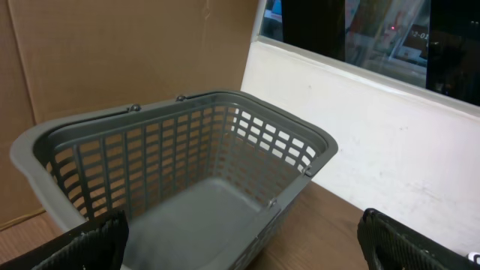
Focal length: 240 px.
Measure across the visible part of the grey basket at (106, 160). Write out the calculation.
Real span ≈ 32.6 cm
Opposite edges: (28, 180), (310, 180)
Span in pixels = 310 - 28 = 282 px
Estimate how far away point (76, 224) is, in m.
0.21
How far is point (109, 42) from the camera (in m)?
0.46
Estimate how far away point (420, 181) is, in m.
0.62
